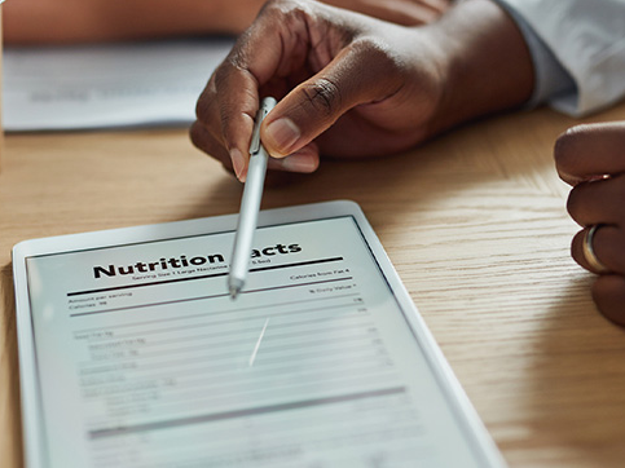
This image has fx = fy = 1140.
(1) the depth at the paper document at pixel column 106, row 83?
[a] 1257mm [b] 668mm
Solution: [b]
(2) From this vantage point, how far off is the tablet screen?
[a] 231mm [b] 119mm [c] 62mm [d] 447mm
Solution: [d]
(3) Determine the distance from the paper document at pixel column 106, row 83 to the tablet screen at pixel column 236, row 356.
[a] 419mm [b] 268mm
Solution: [b]
